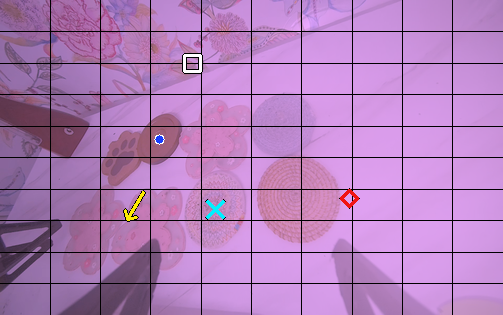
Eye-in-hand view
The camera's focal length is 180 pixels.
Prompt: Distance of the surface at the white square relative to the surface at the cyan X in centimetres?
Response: 35.5

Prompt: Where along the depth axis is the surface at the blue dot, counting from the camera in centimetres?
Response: 37.7

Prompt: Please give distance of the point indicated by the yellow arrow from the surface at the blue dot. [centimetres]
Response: 15.3

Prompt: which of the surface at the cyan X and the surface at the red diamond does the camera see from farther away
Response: surface at the cyan X

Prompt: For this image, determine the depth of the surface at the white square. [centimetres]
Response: 45.4

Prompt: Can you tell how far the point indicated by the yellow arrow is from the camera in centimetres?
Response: 33.1

